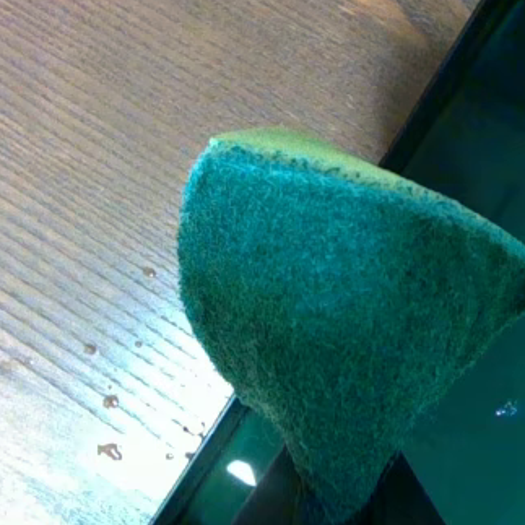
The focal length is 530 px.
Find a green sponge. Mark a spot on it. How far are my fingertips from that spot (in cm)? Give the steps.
Where the fingertips would meet: at (333, 462), depth ≈ 9.5 cm
Green sponge: at (355, 285), depth ≈ 7.3 cm
Ahead = object depth - fingertip depth = 7.3 - 9.5 = -2.2 cm
Right of the fingertips ≈ 0.3 cm
Down from the fingertips ≈ -3.2 cm
Distance = √(ahead² + right² + down²) = √((-2.2)² + 0.3² + (-3.2)²) = 3.9 cm
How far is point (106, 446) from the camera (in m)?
0.206
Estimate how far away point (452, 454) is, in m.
0.199
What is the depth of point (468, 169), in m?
0.186
